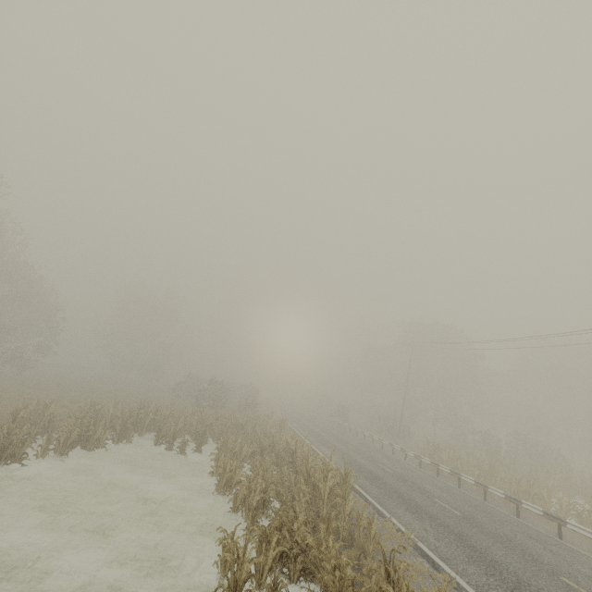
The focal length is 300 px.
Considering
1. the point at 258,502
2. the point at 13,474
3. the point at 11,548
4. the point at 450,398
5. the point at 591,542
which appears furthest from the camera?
the point at 450,398

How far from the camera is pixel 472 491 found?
1814 cm

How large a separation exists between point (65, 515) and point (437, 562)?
39.2 ft

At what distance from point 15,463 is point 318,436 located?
2172 cm

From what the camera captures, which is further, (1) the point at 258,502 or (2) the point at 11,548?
(1) the point at 258,502

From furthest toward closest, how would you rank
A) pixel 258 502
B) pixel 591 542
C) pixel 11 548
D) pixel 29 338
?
pixel 29 338 → pixel 591 542 → pixel 258 502 → pixel 11 548

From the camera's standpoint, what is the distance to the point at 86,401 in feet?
83.5

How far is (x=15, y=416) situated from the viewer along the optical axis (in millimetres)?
13547

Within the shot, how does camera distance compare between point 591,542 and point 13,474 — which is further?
point 591,542

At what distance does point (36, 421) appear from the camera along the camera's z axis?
16031mm

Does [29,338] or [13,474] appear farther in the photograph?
[29,338]

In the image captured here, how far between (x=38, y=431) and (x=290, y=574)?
1438 centimetres

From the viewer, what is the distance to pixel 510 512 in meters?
15.2

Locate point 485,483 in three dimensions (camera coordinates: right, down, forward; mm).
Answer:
(11523, 11410, 18031)

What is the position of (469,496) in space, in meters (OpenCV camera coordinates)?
(9.57, 11.05, 16.33)

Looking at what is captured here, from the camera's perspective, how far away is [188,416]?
21.0 m

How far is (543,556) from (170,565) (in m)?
12.2

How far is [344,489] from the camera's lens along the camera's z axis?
11102 millimetres
